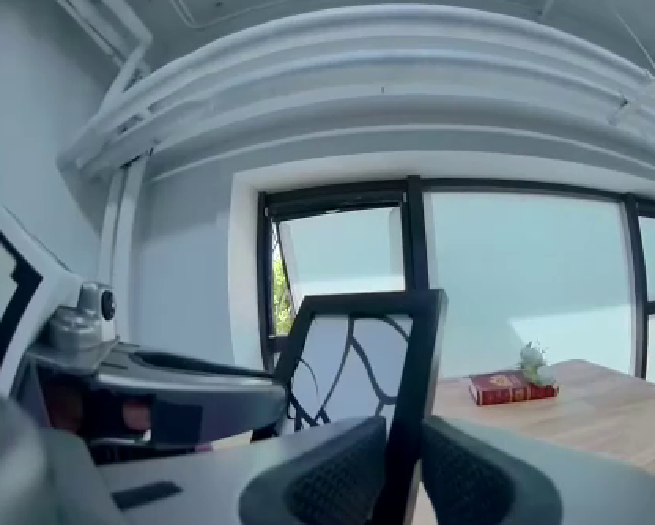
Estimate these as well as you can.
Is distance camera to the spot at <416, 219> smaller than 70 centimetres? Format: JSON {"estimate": false}
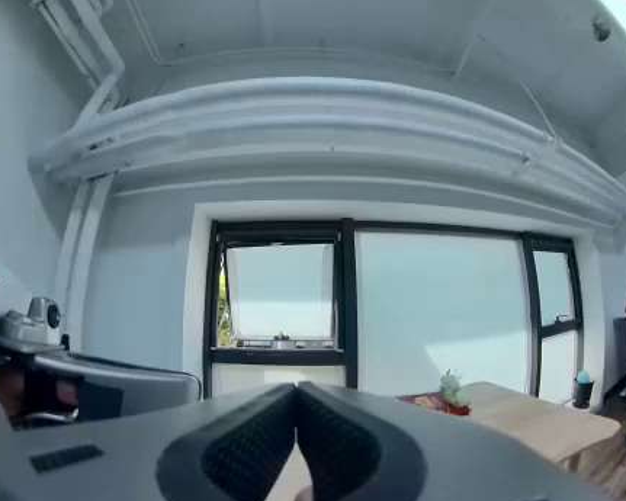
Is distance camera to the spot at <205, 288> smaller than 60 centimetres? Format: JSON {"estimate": false}
